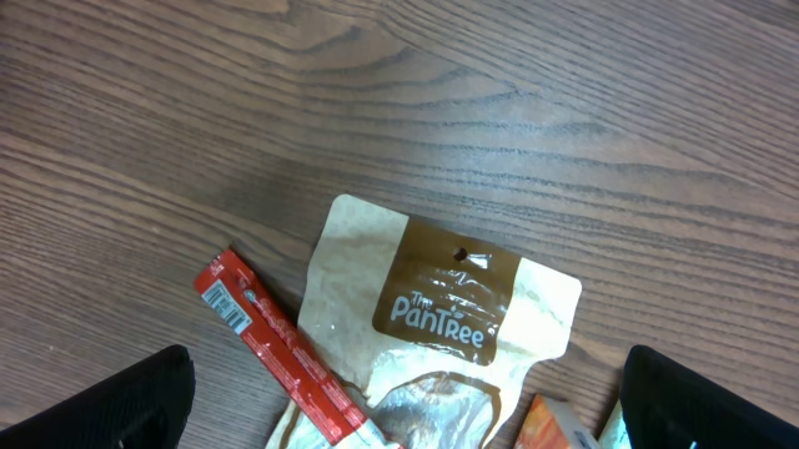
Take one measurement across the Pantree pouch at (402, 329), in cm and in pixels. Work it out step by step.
True size ~ 13.4 cm
Opposite edges: (305, 296), (526, 371)
Size in the image = sqrt((526 - 305)**2 + (371 - 296)**2) = 233 px
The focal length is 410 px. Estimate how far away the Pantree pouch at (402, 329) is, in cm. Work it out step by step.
Distance from the camera = focal length * true size / size in the image = 410 * 13.4 / 233 = 23.6 cm
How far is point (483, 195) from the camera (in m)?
0.23
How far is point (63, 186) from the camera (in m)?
0.23
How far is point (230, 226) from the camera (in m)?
0.23
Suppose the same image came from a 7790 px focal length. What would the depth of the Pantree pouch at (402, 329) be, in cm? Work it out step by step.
Distance from the camera = focal length * true size / size in the image = 7790 * 13.4 / 233 = 448.0 cm
